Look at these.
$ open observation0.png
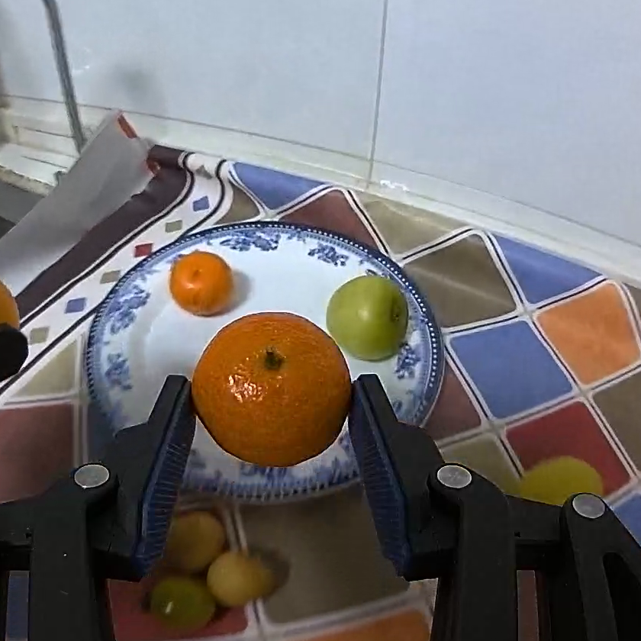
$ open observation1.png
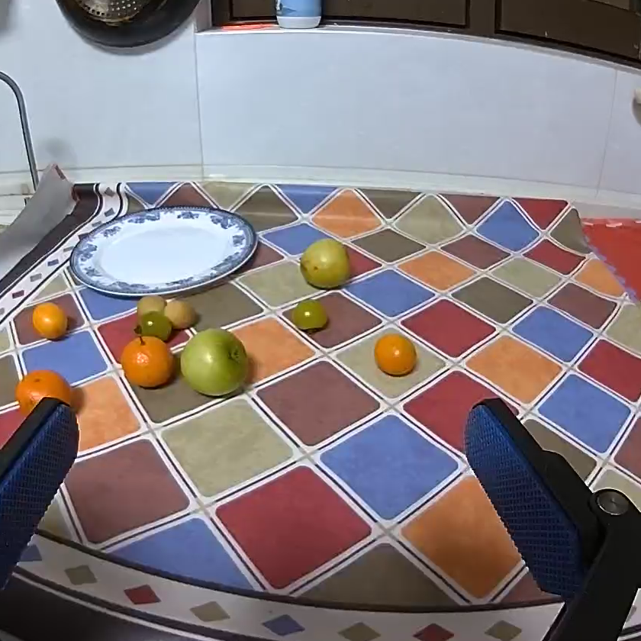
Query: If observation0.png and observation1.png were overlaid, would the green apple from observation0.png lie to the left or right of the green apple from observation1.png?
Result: Right.
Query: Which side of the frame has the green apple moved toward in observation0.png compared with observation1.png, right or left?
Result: Right.
